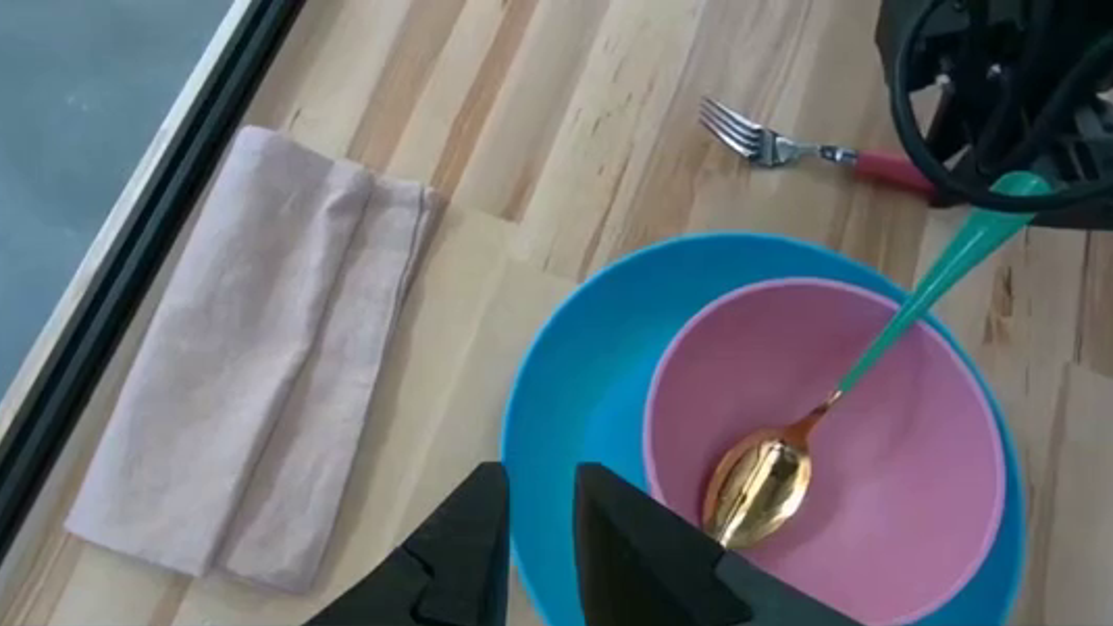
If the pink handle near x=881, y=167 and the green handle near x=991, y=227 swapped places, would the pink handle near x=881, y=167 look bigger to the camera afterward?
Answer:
yes
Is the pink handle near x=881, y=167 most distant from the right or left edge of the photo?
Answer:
left
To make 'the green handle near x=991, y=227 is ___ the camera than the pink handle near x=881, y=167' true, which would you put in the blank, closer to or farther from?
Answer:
closer to
